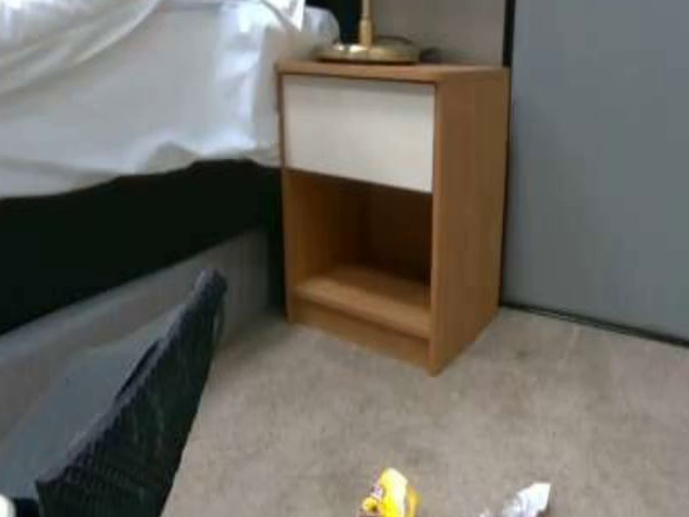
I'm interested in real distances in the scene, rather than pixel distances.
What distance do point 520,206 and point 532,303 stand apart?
0.570 ft

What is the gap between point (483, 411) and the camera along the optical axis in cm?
91.7

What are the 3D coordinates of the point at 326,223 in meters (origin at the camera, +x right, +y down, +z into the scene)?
(-0.036, -0.057, 1.274)

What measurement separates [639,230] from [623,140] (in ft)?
0.47

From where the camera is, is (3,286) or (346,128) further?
(346,128)

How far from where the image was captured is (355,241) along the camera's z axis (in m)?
1.36

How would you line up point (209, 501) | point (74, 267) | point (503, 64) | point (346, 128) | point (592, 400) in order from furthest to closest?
1. point (503, 64)
2. point (346, 128)
3. point (592, 400)
4. point (74, 267)
5. point (209, 501)

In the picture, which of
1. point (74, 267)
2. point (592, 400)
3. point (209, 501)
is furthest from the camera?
point (592, 400)

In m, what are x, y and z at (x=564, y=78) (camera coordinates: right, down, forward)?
(0.449, -0.276, 1.106)

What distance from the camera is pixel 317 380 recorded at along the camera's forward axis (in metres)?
1.03

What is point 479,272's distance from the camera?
3.703ft

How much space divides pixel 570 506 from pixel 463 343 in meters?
0.43

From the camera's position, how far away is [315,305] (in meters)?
1.21

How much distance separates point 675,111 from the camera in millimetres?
1007

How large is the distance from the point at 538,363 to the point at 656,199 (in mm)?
350

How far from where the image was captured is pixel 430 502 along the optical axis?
0.73 m

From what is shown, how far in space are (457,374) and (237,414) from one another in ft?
1.31

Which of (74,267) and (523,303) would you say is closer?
(74,267)

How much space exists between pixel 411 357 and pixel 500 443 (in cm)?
27.1

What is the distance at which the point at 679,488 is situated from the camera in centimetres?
71.8

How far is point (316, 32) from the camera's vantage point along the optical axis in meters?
1.19

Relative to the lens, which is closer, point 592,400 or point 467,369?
point 592,400

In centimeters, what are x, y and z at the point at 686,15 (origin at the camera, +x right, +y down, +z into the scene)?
(63.1, -34.1, 97.3)
